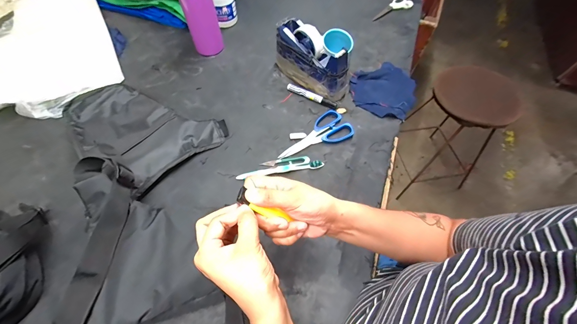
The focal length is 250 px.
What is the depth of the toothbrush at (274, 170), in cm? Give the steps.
Edges: (237, 176), (324, 163)
Actual size across the line of sight ~ 18.2 cm
Apparent size = sqrt((324 - 237)**2 + (176 - 163)**2) = 88 px
Distance = focal length * actual size / apparent size = 250 * 18.2 / 88 = 51.7 cm
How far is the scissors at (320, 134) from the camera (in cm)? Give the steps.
Edges: (278, 156), (354, 134)
Actual size across the line of sight ~ 17.6 cm
Apparent size = sqrt((354 - 278)**2 + (156 - 134)**2) = 79 px
Distance = focal length * actual size / apparent size = 250 * 17.6 / 79 = 55.7 cm
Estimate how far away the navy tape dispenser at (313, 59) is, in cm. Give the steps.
Edges: (276, 38), (349, 79)
Actual size across the line of sight ~ 20.2 cm
Apparent size = sqrt((349 - 276)**2 + (79 - 38)**2) = 84 px
Distance = focal length * actual size / apparent size = 250 * 20.2 / 84 = 60.1 cm
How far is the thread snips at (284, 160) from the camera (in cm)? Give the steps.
Edges: (259, 164), (309, 158)
Actual size across the line of sight ~ 10.5 cm
Apparent size = sqrt((309 - 259)**2 + (164 - 158)**2) = 50 px
Distance = focal length * actual size / apparent size = 250 * 10.5 / 50 = 52.5 cm
